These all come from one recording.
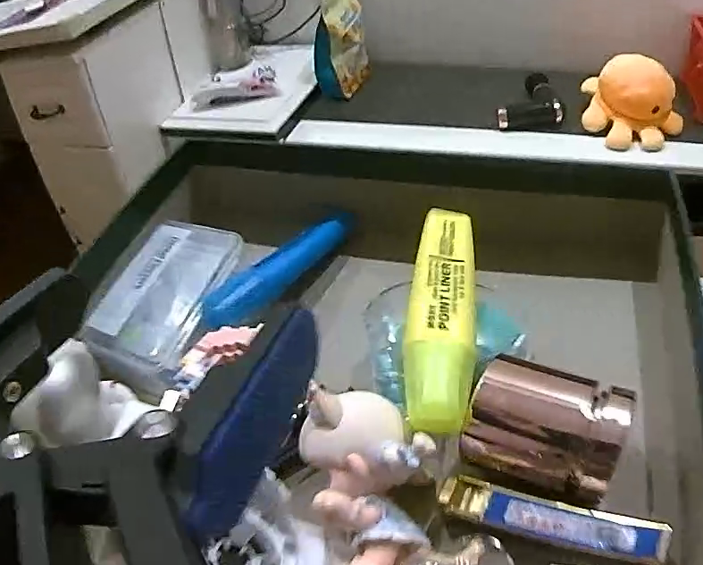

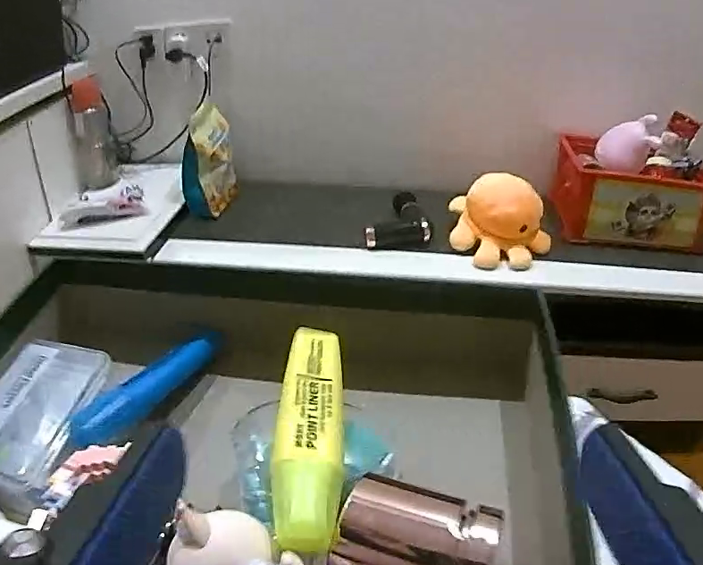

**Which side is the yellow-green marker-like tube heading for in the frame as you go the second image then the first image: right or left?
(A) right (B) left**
(A) right

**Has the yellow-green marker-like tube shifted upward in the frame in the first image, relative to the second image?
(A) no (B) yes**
(B) yes

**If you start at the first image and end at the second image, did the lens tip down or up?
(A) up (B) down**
(A) up

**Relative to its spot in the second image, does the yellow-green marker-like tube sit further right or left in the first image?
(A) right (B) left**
(A) right

